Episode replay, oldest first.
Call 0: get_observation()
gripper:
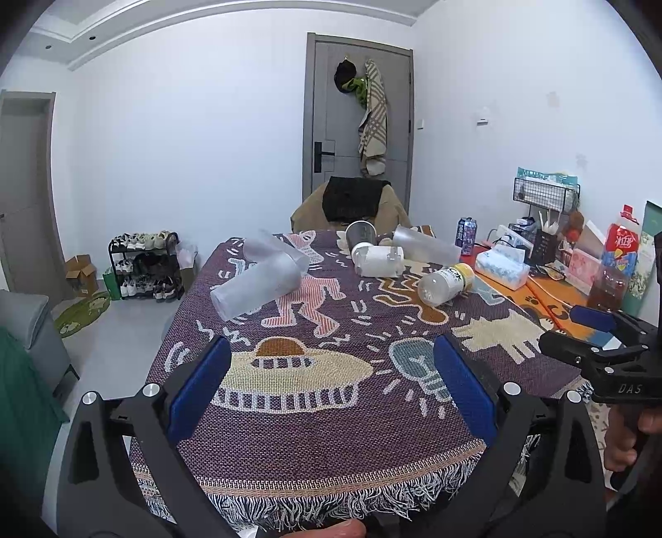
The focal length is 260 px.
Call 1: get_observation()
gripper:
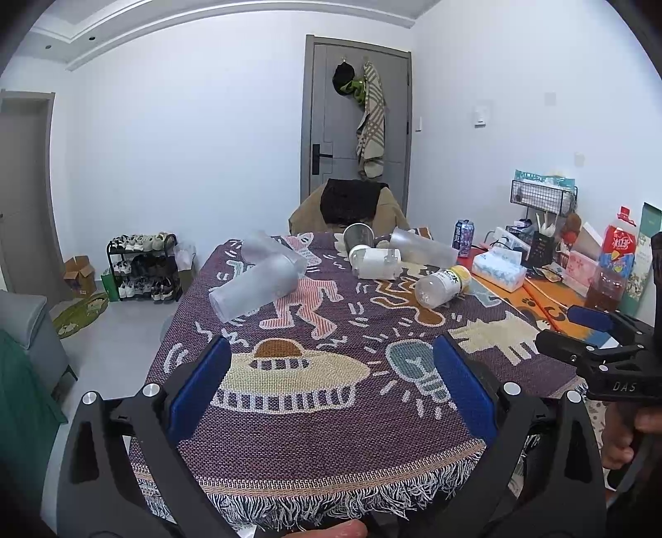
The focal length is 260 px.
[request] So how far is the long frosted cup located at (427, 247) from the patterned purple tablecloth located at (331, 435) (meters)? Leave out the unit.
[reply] 0.551
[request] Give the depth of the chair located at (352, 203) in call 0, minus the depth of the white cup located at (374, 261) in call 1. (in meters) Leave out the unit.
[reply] 0.677
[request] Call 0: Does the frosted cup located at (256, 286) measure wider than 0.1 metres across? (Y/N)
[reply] N
